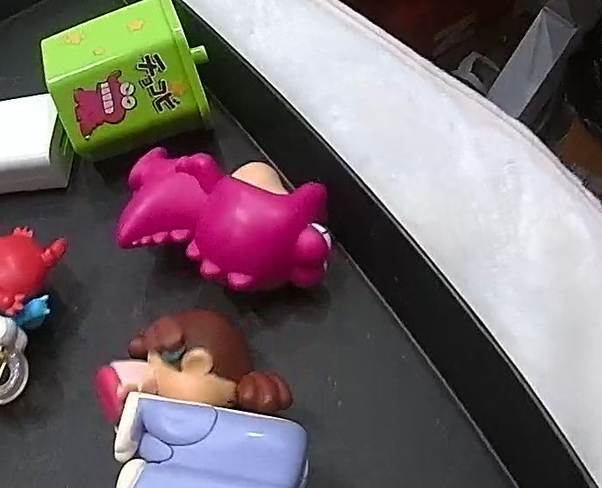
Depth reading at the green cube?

21cm.

